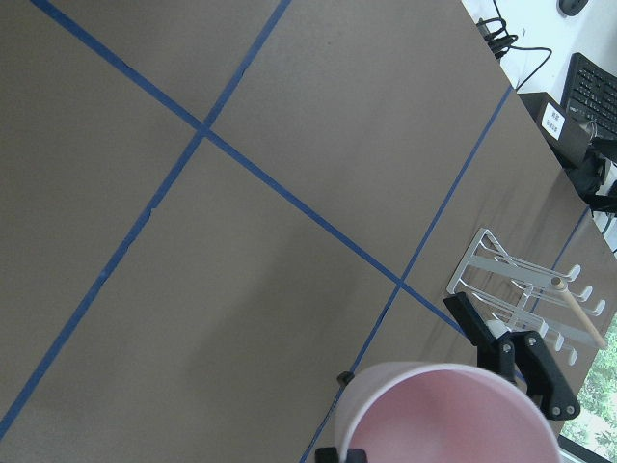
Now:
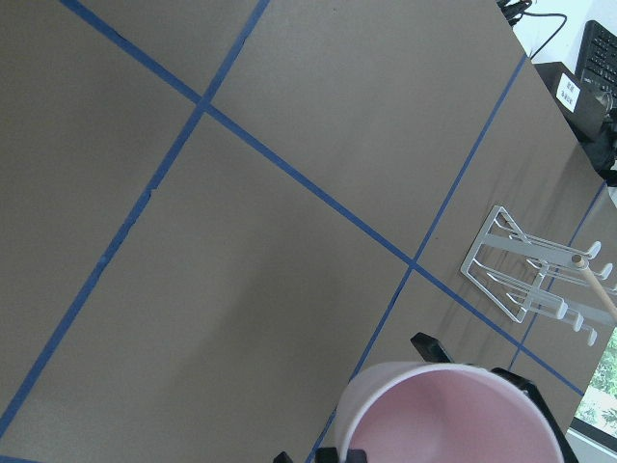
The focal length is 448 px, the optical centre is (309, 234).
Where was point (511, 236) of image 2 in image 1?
[496, 258]
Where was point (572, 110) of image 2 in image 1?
[557, 138]
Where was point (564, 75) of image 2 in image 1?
[549, 105]
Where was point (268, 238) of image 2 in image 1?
[261, 256]
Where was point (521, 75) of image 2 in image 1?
[506, 105]
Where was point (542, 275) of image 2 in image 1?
[526, 295]
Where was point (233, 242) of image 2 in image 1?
[228, 259]
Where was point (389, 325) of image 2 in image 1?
[377, 342]
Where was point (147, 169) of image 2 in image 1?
[149, 189]
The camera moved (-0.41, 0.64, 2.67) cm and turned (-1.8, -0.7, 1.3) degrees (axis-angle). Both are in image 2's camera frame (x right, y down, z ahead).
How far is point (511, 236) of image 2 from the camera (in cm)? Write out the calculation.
Match in image 1: (496, 258)
Lens distortion: small
Corrected for the turn = (496, 258) rotated by (1.8, 0.7, -1.3) degrees = (503, 240)
Disparity in x = 503 − 511 = -8 px, too small to triangulate
Depth ≈ 80.8 cm
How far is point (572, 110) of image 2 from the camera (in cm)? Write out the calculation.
Match in image 1: (557, 138)
Lens distortion: small
Corrected for the turn = (557, 138) rotated by (1.8, 0.7, -1.3) degrees = (564, 117)
Disparity in x = 564 − 572 = -8 px, too small to triangulate
Depth ≈ 90.8 cm
